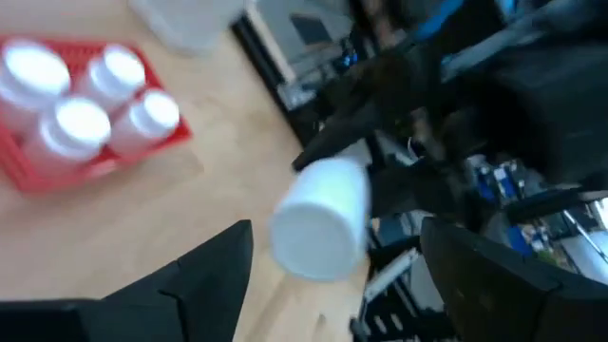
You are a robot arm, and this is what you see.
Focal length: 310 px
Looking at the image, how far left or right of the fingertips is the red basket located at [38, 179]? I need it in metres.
0.21 m to the left.

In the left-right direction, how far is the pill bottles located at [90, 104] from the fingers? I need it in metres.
0.18 m to the left.

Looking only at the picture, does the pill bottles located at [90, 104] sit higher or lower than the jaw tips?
Higher.

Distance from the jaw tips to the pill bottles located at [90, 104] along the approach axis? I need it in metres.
0.14 m.

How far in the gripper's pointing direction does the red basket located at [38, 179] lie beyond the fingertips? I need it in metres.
0.11 m.

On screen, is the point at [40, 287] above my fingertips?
No.

